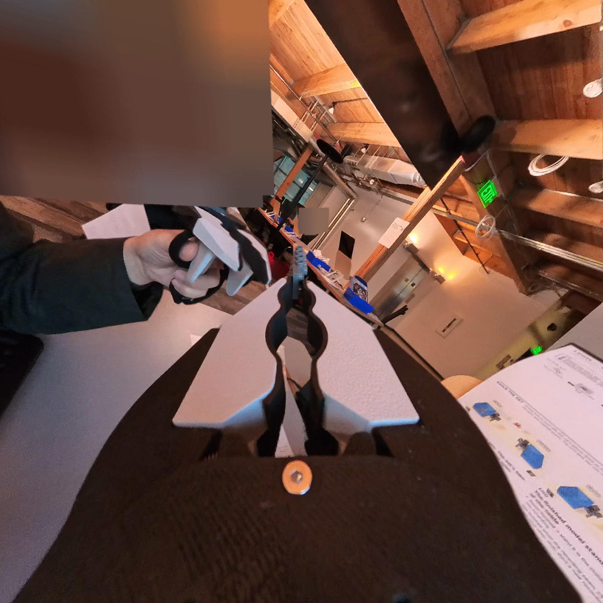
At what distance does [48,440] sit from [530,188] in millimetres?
5429

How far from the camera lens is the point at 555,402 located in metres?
0.402

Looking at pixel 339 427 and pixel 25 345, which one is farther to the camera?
pixel 25 345

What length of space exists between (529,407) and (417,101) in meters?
3.355

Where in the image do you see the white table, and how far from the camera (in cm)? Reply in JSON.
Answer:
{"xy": [81, 391], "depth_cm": 35.7}

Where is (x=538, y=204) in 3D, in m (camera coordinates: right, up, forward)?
(3.410, 1.396, 3.645)

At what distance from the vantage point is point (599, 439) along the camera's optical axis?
1.165 ft

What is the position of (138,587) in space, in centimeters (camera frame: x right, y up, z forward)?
(-2.5, -4.3, 3.8)

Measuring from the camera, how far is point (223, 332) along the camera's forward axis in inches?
3.68

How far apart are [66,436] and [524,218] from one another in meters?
6.055

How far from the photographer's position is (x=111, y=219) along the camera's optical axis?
4.550 feet

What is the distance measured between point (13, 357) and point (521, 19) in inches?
137.96

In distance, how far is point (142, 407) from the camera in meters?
0.068

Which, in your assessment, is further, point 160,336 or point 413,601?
point 160,336

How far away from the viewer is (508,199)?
3.947 metres

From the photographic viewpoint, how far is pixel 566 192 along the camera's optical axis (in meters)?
3.422

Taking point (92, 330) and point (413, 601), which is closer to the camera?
point (413, 601)

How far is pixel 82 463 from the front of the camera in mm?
296
